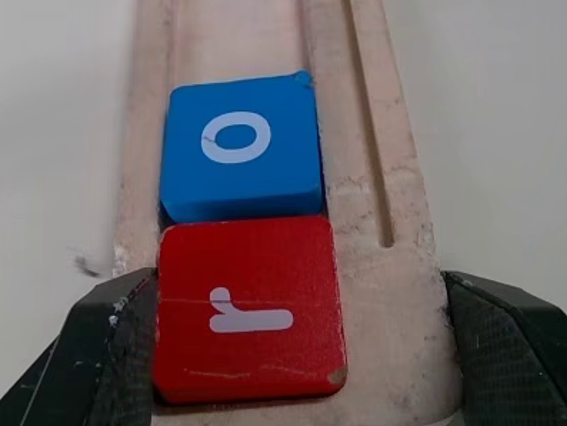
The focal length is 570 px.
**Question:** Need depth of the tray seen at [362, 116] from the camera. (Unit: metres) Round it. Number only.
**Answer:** 0.12

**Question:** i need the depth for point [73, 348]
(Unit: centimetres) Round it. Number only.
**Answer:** 7

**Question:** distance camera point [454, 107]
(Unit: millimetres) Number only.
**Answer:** 115

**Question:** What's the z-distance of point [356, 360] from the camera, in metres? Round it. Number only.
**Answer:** 0.09

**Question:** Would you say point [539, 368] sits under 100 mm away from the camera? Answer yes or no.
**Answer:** yes

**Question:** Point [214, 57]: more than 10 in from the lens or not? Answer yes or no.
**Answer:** no

